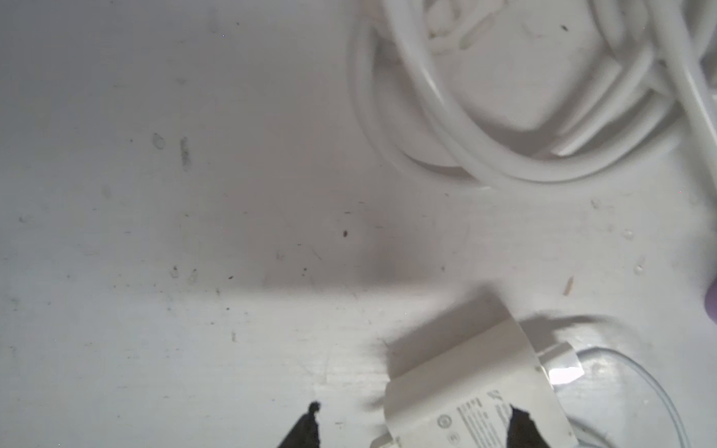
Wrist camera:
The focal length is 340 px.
Tell me the distance from the viewpoint to the spot at pixel (612, 285). Measure in inches. Answer in JSON.
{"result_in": 4.9}
between the spot at pixel (577, 82) and the spot at pixel (5, 266) which is further from camera
Answer in JSON.
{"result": "spot at pixel (5, 266)"}
What's the camera's distance to the spot at pixel (100, 17)? Measure in inches. Answer in JSON.
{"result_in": 5.6}
